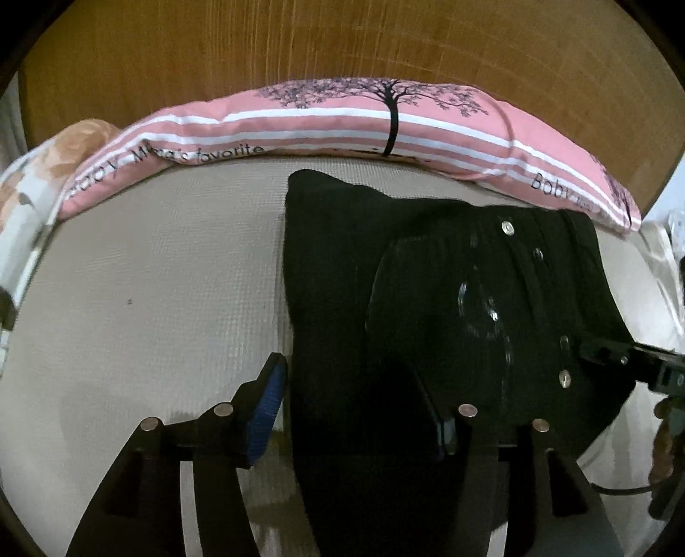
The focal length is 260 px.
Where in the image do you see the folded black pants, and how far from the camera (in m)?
(428, 300), 0.130 m

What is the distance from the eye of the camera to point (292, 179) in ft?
0.54

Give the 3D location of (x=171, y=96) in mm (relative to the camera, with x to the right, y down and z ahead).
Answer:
(-297, -331, 287)

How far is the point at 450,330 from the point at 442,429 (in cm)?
6.6

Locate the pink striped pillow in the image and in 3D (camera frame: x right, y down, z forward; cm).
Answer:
(343,124), at (0.0, -15.0, 20.8)

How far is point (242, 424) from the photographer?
69 mm

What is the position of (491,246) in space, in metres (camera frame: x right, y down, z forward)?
(0.097, -0.028, 0.152)

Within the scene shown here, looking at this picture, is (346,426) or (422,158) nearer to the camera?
(346,426)

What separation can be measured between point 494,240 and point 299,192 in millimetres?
131

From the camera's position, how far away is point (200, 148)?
0.21 metres

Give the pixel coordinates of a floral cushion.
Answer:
[39,180]

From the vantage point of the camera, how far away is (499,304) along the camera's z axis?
0.441 feet

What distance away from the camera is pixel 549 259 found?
14.7 cm

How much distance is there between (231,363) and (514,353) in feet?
0.52

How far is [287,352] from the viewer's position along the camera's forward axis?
138 millimetres

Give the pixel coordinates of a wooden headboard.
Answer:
[343,43]

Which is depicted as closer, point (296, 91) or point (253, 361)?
point (253, 361)

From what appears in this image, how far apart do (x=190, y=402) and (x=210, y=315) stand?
5.4 centimetres

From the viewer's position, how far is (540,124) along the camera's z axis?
238mm

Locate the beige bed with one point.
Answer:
(150, 279)

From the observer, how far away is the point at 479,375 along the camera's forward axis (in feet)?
0.38

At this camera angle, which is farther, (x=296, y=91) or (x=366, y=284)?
(x=296, y=91)
